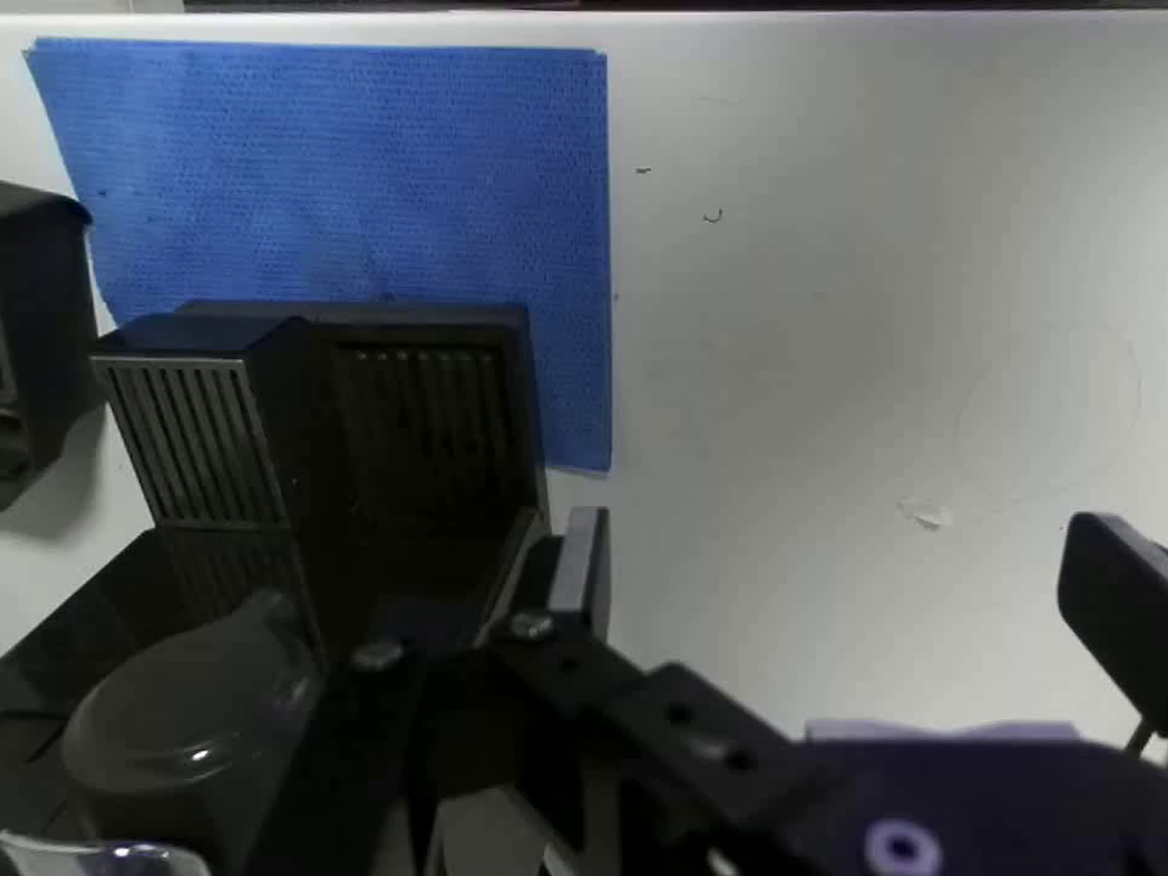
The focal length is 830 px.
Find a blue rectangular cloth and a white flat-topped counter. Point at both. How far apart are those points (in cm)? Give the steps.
Blue rectangular cloth: pixel (353, 170), depth ≈ 37.8 cm
White flat-topped counter: pixel (826, 305), depth ≈ 38.5 cm
Offset across the image ≈ 22.4 cm
Depth offset = 38.5 - 37.8 = 0.7 cm
Straight-line distance = √(offset across the image² + depth offset²) = √(22.4² + 0.7²) = 22.4 cm
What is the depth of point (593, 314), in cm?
39.6
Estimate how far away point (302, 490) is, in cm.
38.8
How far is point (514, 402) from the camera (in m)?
0.404
